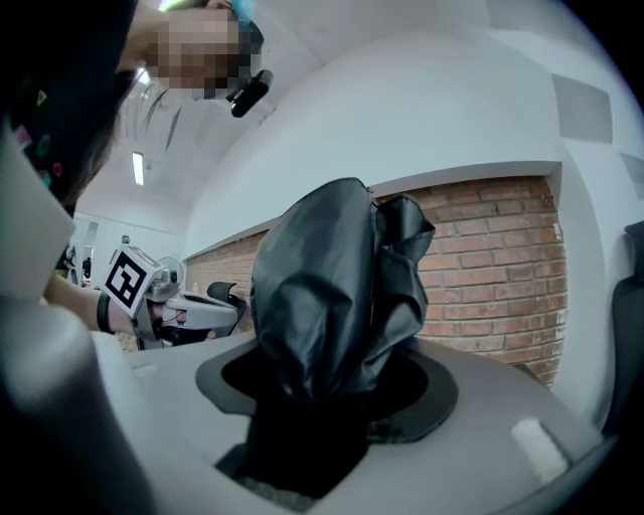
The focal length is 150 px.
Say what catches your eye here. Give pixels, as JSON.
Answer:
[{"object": "folded umbrella", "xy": [332, 287]}]

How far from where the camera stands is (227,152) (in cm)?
185.3

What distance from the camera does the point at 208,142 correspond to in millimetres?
1684

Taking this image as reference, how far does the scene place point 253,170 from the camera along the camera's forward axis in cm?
108.5

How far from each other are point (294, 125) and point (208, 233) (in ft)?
4.988

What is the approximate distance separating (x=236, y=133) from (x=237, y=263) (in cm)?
191.2

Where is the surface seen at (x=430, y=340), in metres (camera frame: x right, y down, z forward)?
(0.377, 0.306, 0.428)

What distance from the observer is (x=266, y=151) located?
1.024 m

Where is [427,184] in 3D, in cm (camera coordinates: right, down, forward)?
(37.0, -25.0, 45.1)

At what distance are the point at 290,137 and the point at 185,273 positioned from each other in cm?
413.2

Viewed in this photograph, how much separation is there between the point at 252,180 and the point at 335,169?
0.801 meters

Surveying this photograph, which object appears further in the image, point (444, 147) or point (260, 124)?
point (260, 124)

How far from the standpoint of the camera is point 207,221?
1666 millimetres

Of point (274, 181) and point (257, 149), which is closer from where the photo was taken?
point (274, 181)

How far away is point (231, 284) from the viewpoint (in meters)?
1.032

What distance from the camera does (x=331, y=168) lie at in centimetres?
60.8

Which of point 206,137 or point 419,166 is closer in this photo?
point 419,166

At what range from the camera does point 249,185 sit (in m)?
1.076
